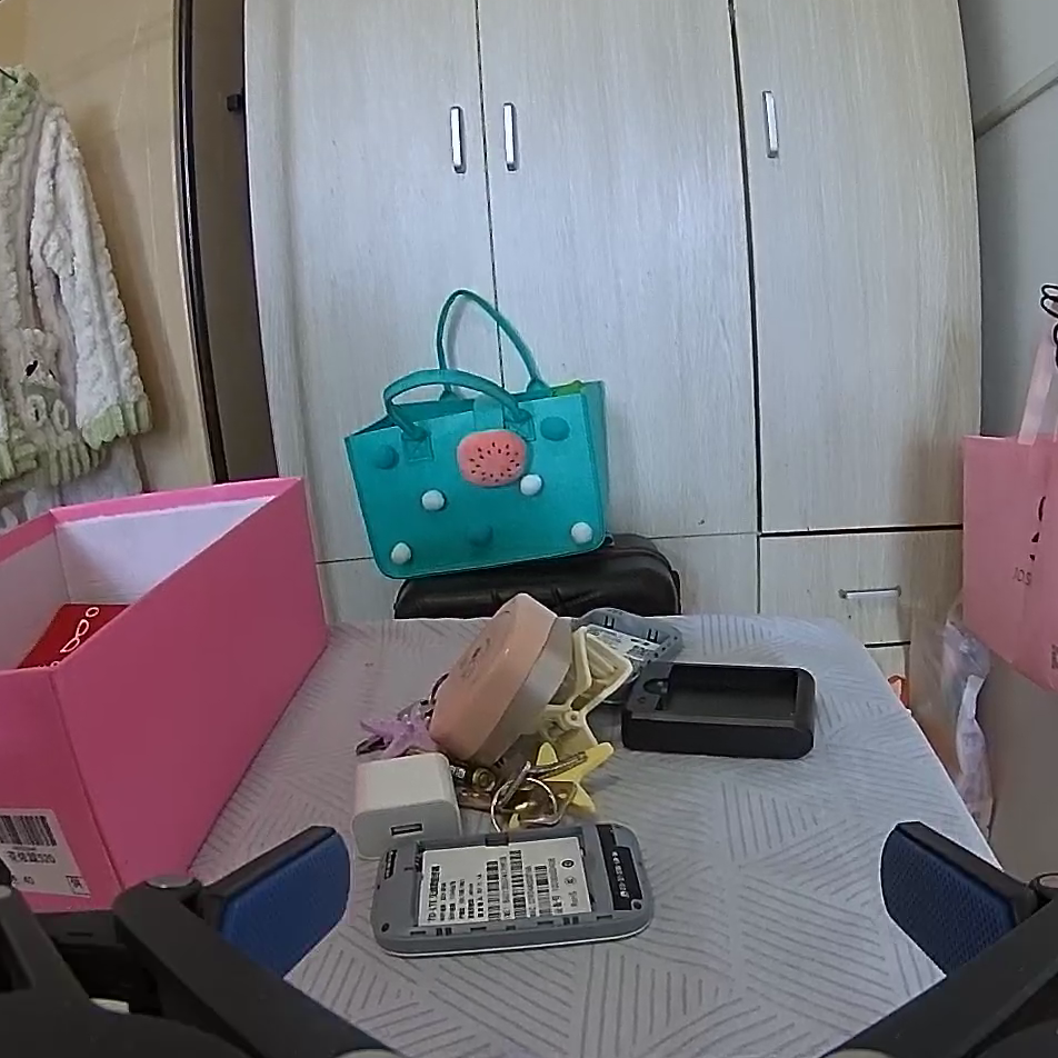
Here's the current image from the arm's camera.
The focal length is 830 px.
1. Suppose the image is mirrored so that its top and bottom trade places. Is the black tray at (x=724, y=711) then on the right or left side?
Right.
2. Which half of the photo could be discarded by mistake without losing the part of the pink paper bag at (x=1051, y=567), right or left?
Left.
